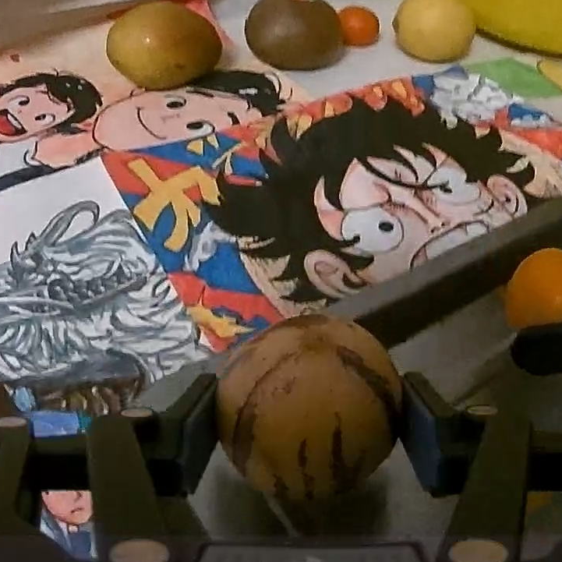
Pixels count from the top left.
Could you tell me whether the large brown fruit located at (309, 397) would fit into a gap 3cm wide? No.
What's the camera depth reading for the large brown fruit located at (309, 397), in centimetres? 12.6
